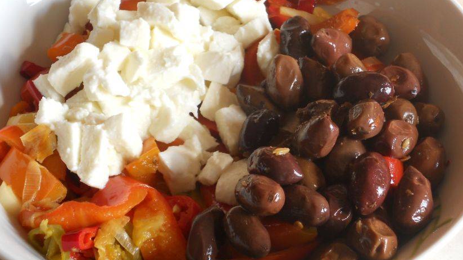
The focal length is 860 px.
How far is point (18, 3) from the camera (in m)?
0.365
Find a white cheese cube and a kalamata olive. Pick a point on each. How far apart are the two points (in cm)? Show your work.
White cheese cube: pixel (94, 156), depth ≈ 31.7 cm
Kalamata olive: pixel (412, 201), depth ≈ 29.8 cm
Gap across the image ≈ 11.4 cm
Depth gap = 31.7 - 29.8 = 1.9 cm
Straight-line distance = √(gap across the image² + depth gap²) = √(11.4² + 1.9²) = 11.6 cm
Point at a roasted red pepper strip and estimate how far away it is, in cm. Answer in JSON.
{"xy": [79, 239], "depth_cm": 29.7}
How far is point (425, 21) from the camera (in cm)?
36.5
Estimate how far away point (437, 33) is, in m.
0.358
